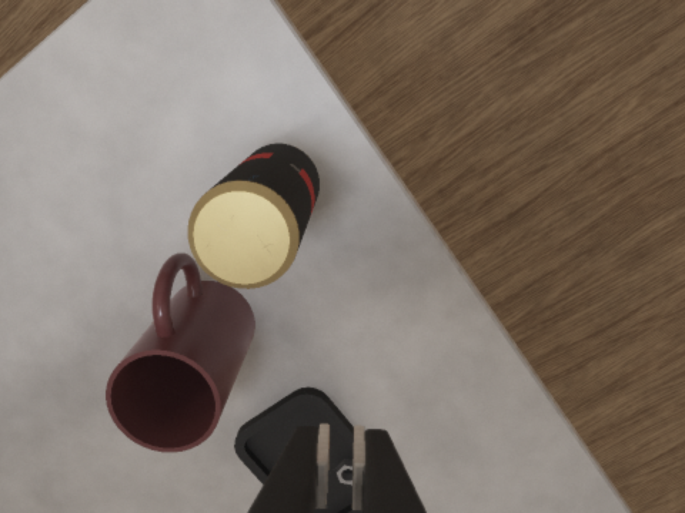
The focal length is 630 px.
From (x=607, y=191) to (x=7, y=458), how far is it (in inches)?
37.83

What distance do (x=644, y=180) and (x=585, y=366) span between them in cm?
35.7

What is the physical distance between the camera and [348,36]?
1014 mm

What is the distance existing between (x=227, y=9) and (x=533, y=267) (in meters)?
0.860

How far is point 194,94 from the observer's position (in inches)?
15.82

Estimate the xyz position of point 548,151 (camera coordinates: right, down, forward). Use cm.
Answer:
(34.6, -17.6, 105.7)

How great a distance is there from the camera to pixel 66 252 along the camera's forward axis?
17.30 inches

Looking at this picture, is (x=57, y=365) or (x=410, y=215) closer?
(x=410, y=215)

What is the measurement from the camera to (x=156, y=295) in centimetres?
34.8

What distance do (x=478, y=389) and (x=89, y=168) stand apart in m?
0.315

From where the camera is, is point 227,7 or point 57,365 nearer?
point 227,7

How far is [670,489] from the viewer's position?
125.1 centimetres

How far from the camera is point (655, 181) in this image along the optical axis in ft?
3.495

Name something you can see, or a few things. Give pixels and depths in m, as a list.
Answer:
- can (254, 217): 0.286 m
- nut (343, 475): 0.478 m
- mug (170, 386): 0.412 m
- tray (277, 428): 0.473 m

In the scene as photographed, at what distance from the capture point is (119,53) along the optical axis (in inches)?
15.58

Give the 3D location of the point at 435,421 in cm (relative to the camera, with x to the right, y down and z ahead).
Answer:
(7.0, 12.3, 46.8)

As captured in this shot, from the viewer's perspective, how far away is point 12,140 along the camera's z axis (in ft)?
1.365

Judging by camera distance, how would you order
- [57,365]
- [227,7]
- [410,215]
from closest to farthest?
[227,7], [410,215], [57,365]
